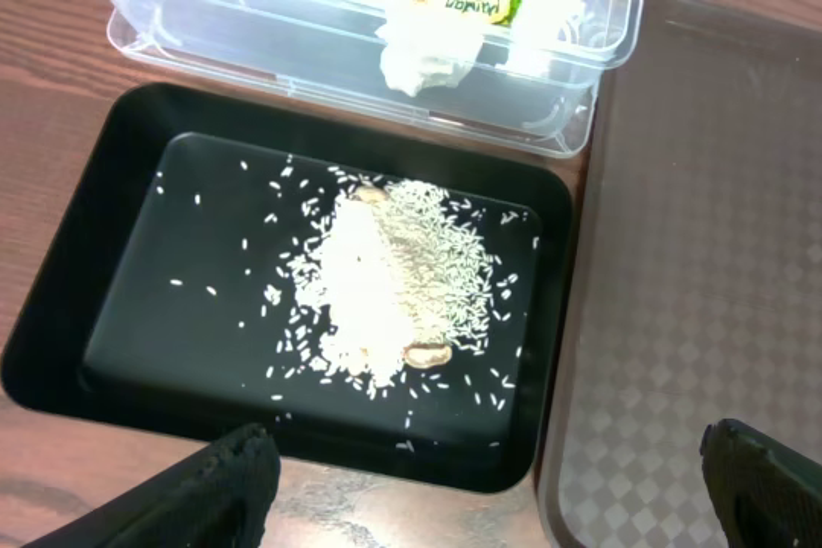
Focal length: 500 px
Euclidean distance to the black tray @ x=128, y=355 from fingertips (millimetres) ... 279
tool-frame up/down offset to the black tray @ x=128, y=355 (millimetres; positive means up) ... -94
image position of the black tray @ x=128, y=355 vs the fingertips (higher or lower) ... higher
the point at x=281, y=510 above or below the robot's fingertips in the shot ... below
